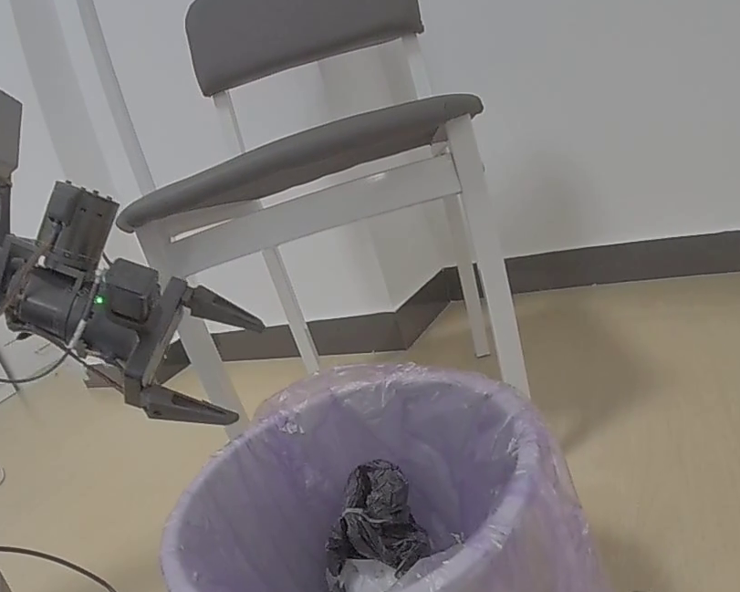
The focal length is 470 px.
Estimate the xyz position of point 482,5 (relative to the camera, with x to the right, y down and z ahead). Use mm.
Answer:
(236, -648, 961)

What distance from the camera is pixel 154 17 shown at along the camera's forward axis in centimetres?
104.7

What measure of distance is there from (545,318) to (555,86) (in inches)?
19.92

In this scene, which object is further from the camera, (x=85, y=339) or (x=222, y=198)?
(x=222, y=198)

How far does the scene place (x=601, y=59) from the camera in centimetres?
88.7

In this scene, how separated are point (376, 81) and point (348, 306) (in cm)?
52.3

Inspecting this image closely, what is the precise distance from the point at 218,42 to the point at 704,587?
985mm

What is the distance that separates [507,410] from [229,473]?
20.1 centimetres

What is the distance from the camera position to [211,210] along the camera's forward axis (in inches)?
20.40

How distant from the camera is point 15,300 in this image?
0.330 meters

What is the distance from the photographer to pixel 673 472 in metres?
0.451

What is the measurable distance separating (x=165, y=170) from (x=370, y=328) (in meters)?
0.702

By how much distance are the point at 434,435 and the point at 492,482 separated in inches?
2.67

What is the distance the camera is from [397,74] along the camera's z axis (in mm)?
1071

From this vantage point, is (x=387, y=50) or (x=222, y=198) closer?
(x=222, y=198)

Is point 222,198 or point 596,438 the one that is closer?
point 222,198

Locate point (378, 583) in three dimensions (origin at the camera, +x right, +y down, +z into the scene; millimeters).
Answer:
(4, 207, 305)

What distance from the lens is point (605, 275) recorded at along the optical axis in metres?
1.040

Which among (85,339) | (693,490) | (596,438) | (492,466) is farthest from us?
(596,438)

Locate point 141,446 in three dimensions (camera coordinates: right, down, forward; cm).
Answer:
(-52.0, 32.5, 97.7)

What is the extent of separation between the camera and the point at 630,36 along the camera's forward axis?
0.842 m

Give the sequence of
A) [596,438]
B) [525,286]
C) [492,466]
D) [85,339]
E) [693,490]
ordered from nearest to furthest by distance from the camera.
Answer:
[492,466] → [85,339] → [693,490] → [596,438] → [525,286]

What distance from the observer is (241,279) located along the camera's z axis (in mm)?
1218
